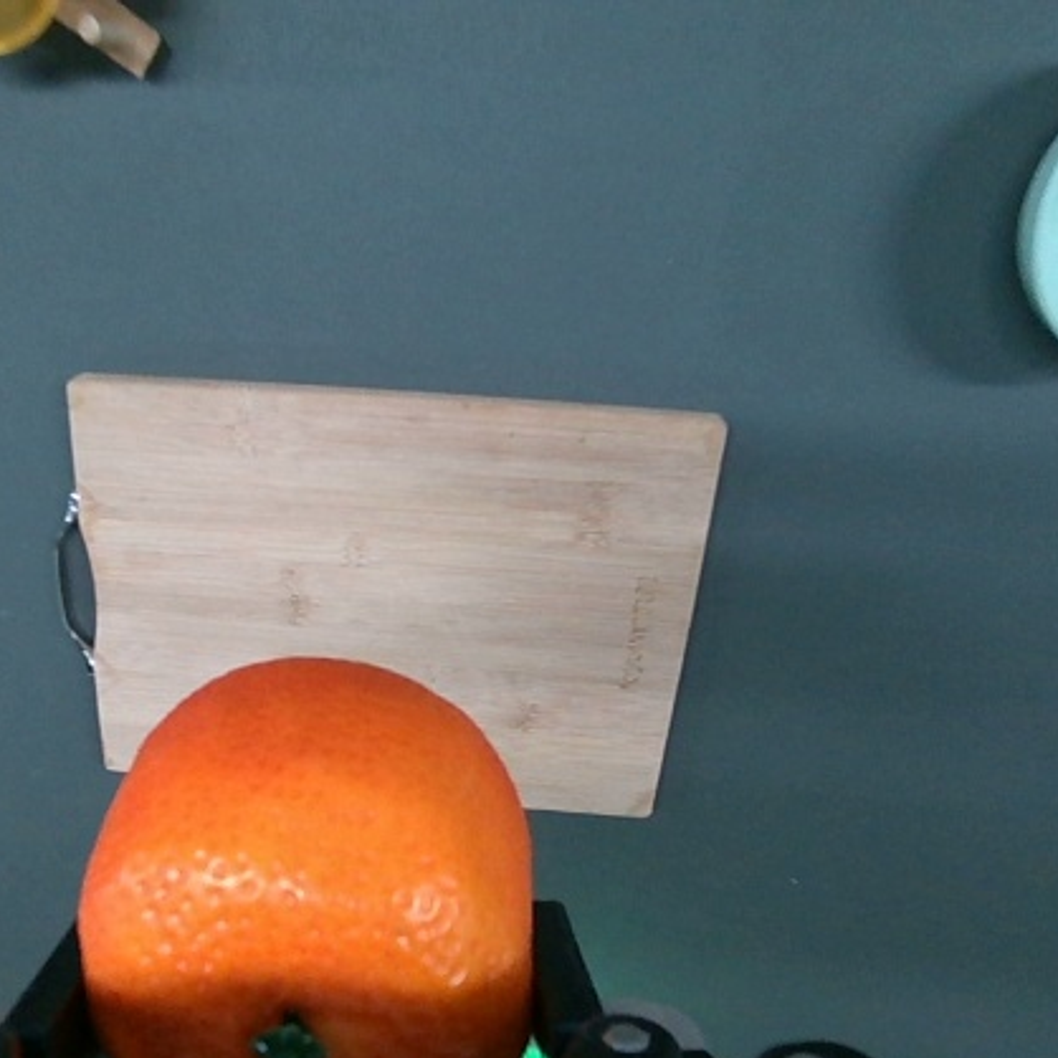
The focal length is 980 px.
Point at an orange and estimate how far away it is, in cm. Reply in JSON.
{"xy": [304, 922], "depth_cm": 11.9}
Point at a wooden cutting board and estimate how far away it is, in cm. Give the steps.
Position in the image: (499, 550)
Edge pixels: (95, 571), (689, 616)
Size in pixels = √((689 − 95)² + (616 − 571)²) = 596 px
Physical size ≈ 32.2 cm
Distance = focal length × physical size / size in pixels = 980 × 32.2 / 596 = 52.9 cm
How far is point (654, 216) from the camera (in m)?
0.453
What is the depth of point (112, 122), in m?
0.456
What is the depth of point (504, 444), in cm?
49.0
